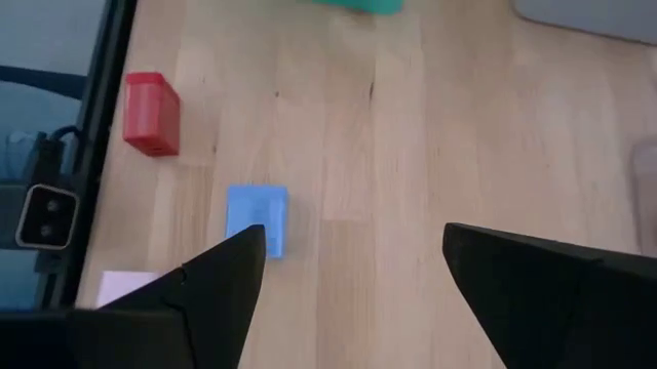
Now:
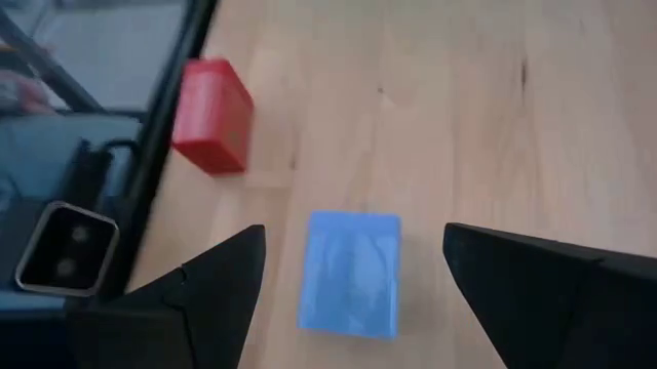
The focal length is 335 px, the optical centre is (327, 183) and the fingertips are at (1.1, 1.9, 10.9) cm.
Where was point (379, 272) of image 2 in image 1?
[273, 221]
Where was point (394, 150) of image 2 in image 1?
[286, 139]
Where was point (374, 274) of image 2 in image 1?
[270, 223]
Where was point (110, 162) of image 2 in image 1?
[63, 148]
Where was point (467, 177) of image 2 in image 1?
[331, 160]
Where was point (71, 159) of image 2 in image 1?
[33, 149]
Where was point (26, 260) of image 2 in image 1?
[21, 227]
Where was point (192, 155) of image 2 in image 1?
[137, 145]
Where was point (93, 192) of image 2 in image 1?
[55, 172]
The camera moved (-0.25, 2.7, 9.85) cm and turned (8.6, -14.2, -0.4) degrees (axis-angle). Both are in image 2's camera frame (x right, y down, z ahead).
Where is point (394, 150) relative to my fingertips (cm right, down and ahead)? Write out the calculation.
Match in image 1: (286, 139)
Lens distortion: small
With the camera's turn undone = (286, 139) rotated by (-8.6, 14.2, 0.4) degrees = (370, 190)
Parallax in y = 190 - 150 = 40 px
Pixels from centre = 190 - 183 = 7 px
Depth = (focal length × move down - pixels from centre × move ahead) / parallax = (335 × 2.7 - 7 × 9.85) / 40 = (904.5 - 68.95) / 40 = 835.55 / 40 = 20.9 cm
Right of the camera = (x - centre x) × depth / focal length = (394 - 327) × 20.9 / 335 = 4.2 cm
Down from the camera = (y - centre y) × depth / focal length = (150 - 183) × 20.9 / 335 = -2.1 cm
Offset = (right, down, depth) - fingertips = (4.2, -2.1, 20.9) - (1.1, 1.9, 10.9) = (3.1, -4.0, 10.0) cm
Would the fingertips close on that exact spot? no
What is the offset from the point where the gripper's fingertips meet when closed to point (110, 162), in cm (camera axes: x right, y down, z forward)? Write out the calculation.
Match in image 1: (63, 148)
Lens distortion: small
With the camera's turn undone = (63, 148) rotated by (-8.6, 14.2, 0.4) degrees = (178, 199)
Parallax in x = 178 - 110 = 68 px
Pixels from centre = 178 - 327 = -149 px
Depth = (focal length × move right - pixels from centre × move ahead) / parallax = (335 × (-0.25) - (-149) × 9.85) / 68 = (-83.75 - (-1467.65)) / 68 = 1383.9 / 68 = 20.4 cm
Right of the camera ≈ -13.4 cm
Down from the camera ≈ -1.3 cm
Offset = (right, down, depth) - fingertips = (-13.4, -1.3, 20.4) - (1.1, 1.9, 10.9) = (-14.5, -3.2, 9.5) cm
Would the fingertips close on that exact spot? no
